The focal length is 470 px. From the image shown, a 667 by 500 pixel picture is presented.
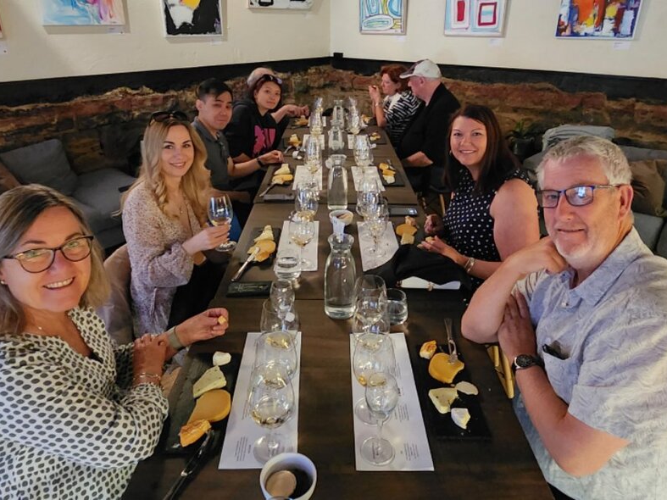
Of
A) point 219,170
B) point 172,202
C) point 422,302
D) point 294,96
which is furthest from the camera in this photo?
point 294,96

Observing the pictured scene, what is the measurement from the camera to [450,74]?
5.13 m

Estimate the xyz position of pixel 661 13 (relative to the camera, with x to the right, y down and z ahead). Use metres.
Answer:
(2.57, -1.85, 3.69)

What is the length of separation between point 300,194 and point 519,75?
11.5ft

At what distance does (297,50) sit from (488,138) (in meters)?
4.50

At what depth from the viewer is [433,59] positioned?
5242mm

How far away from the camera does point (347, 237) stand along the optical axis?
1771 mm

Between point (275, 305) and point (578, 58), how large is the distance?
13.6 feet

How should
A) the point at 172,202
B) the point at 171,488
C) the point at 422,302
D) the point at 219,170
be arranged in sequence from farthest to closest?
the point at 219,170 > the point at 172,202 > the point at 422,302 > the point at 171,488

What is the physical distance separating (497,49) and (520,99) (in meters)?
0.55

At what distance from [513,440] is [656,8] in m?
4.12

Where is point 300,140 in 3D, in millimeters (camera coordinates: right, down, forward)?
(-270, -894, 3800)

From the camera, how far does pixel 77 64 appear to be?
3918 millimetres

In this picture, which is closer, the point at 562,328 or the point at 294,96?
the point at 562,328

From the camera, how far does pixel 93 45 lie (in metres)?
3.97

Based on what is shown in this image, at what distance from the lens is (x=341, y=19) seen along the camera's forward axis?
5990mm

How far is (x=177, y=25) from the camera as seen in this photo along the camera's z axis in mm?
4504

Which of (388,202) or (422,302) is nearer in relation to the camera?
(422,302)

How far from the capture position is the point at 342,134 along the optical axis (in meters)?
3.88

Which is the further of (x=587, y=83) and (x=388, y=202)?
(x=587, y=83)

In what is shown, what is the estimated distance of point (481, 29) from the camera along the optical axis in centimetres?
475

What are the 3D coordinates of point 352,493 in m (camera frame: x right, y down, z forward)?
(0.04, 0.48, 0.93)

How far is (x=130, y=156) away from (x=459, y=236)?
352 centimetres
